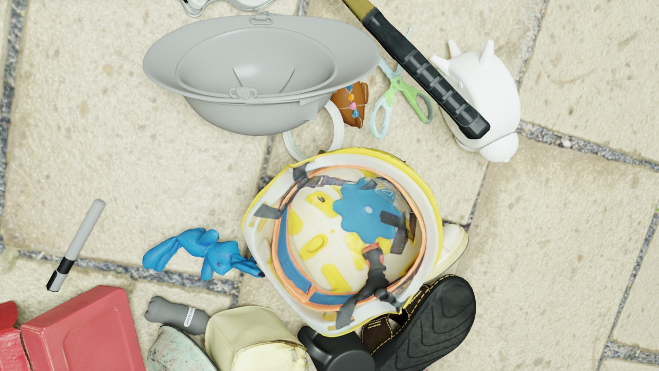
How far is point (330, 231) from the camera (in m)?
0.510
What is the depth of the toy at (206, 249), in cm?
64.3
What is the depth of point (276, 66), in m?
0.522
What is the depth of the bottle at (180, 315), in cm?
67.4
